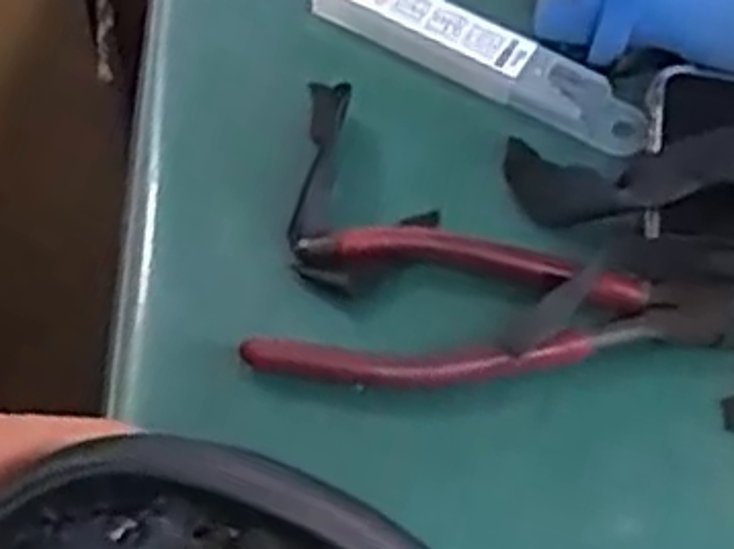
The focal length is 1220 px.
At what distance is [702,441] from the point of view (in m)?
0.37

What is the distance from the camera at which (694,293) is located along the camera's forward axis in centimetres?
38.9

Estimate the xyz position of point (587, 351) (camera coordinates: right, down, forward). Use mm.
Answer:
(68, 24, 379)

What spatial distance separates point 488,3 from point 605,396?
157mm

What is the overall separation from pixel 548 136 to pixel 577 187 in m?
0.03

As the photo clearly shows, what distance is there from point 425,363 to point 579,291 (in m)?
0.06

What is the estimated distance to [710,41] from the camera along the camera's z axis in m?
0.45

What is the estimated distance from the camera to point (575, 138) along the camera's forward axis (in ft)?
1.40

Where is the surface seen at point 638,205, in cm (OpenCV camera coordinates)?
(8.9, -2.2, 39.9)

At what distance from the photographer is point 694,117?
41.3 centimetres

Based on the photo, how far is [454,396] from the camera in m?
0.37

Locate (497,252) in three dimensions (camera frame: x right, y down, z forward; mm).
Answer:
(41, -7, 390)

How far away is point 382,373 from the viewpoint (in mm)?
369

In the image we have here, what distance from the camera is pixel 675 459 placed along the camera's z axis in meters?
0.37

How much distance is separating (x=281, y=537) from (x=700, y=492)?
16.4 centimetres

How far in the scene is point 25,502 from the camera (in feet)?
0.81
